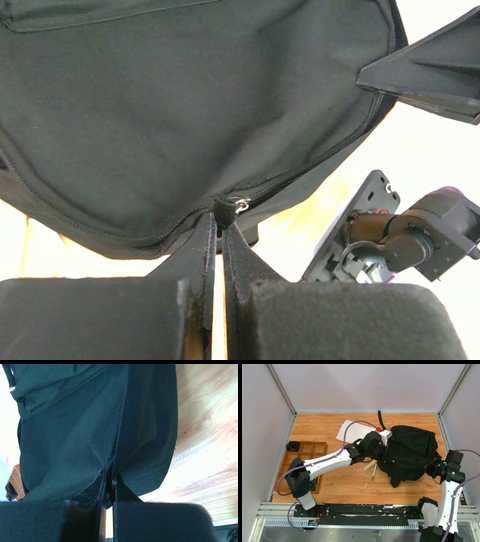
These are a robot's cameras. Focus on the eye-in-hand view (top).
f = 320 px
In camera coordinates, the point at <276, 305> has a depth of 32 mm.
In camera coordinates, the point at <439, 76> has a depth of 224 mm.
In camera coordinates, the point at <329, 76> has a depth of 244 mm.
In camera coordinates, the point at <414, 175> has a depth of 530 mm.
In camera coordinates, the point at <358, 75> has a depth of 245 mm.
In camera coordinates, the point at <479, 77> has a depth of 212 mm.
